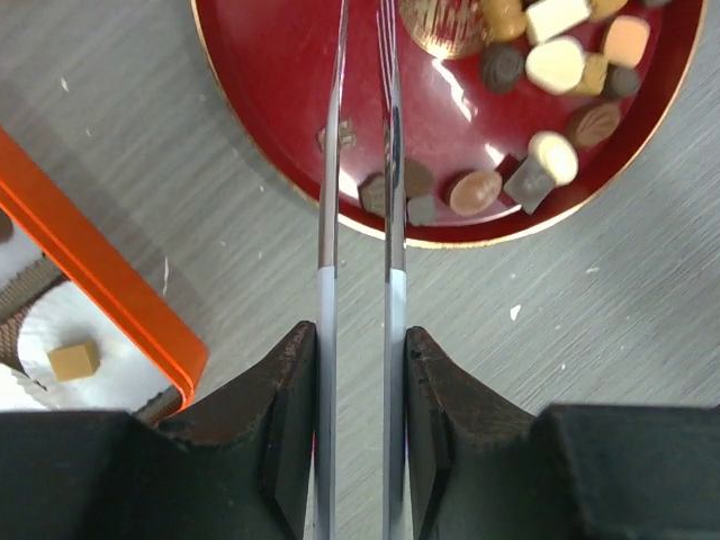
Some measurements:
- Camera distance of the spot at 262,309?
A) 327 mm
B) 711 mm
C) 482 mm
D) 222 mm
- A) 327 mm
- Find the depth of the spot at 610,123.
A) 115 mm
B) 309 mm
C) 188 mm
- B) 309 mm
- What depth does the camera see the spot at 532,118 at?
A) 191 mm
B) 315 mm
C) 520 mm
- B) 315 mm
